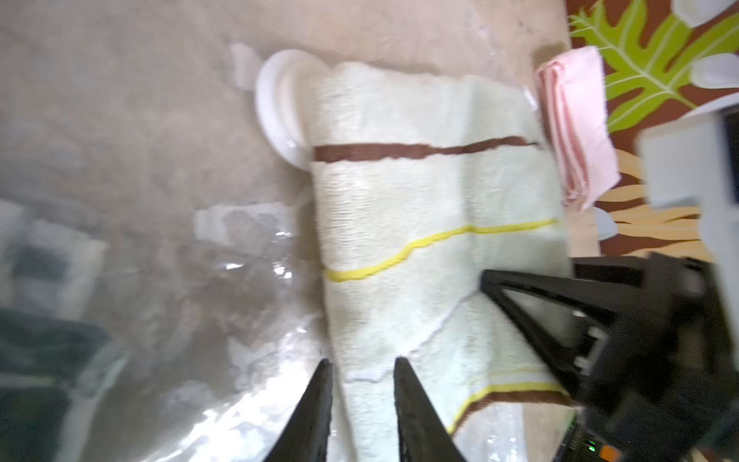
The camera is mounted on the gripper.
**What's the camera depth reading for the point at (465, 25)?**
Its depth is about 24.2 cm.

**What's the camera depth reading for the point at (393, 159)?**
Its depth is about 12.9 cm.

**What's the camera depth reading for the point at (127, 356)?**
Its depth is about 9.3 cm.

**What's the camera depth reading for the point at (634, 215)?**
Its depth is about 47.4 cm.

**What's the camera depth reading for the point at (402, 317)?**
Its depth is about 13.2 cm.

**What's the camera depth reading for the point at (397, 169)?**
Its depth is about 13.1 cm.

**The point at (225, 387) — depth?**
11.0 cm, roughly.

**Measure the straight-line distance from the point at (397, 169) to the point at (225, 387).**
Around 12.0 cm.

